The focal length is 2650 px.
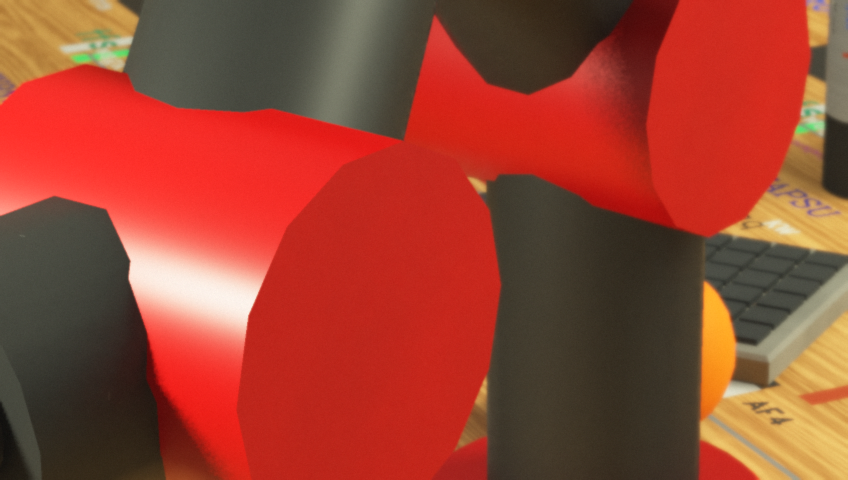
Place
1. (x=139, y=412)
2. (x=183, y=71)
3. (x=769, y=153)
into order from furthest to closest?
(x=769, y=153), (x=183, y=71), (x=139, y=412)

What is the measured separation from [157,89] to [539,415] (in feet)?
0.92

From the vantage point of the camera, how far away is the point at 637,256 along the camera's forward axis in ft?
2.83

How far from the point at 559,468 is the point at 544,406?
23 millimetres

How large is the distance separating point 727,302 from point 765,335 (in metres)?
0.04

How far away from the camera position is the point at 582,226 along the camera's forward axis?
857mm

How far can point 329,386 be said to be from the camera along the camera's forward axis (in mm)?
610

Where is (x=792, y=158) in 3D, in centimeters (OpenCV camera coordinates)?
(19.1, -4.2, 137.2)

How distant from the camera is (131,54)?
0.67m

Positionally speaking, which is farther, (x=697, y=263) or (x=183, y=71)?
(x=697, y=263)

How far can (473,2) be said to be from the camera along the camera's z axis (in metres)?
0.80

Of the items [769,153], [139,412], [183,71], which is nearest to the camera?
[139,412]

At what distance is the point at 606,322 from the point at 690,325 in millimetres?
35

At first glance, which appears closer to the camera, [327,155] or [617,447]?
[327,155]

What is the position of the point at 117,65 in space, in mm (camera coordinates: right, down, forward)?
(-178, -102, 1542)

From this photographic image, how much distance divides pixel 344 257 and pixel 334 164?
2.2 cm

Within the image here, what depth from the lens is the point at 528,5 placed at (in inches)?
31.44

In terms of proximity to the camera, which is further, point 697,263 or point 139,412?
point 697,263

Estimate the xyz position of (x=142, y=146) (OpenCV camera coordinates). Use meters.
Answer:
(-0.066, -0.022, 0.623)

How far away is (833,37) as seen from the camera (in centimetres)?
129.5

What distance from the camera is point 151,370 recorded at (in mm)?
600

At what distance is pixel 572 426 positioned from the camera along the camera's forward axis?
88.3 centimetres

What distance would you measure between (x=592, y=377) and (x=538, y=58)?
118mm
